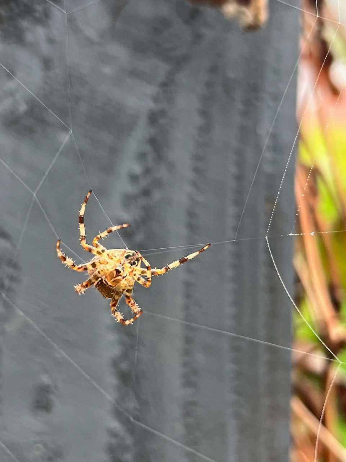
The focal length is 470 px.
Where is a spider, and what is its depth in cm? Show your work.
Position in the image: (115, 269)
Edge pixels: (57, 241), (149, 285)
Size in pixels = √((149 − 57)² + (285 − 241)²) = 102 px
Physical size ≈ 1.8 cm
Distance from the camera = focal length × physical size ÷ size in pixels = 470 × 1.8 ÷ 102 = 8.3 cm
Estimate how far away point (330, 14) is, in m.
0.076
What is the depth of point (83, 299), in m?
0.087
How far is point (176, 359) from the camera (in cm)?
8.6
